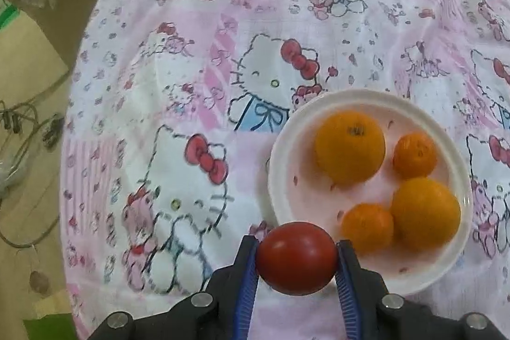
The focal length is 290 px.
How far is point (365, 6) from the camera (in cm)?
33.0
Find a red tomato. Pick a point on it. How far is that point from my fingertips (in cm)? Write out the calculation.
Where the fingertips would meet: at (295, 249), depth ≈ 13.1 cm
Red tomato: at (298, 257), depth ≈ 10.4 cm
Ahead = object depth - fingertip depth = 10.4 - 13.1 = -2.7 cm
Right of the fingertips ≈ 0.1 cm
Down from the fingertips ≈ -0.4 cm
Straight-line distance = √(ahead² + right² + down²) = √((-2.7)² + 0.1² + (-0.4)²) = 2.7 cm
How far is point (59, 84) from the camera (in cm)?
82.7
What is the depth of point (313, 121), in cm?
26.0
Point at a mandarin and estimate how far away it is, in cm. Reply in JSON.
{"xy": [426, 210], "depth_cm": 20.6}
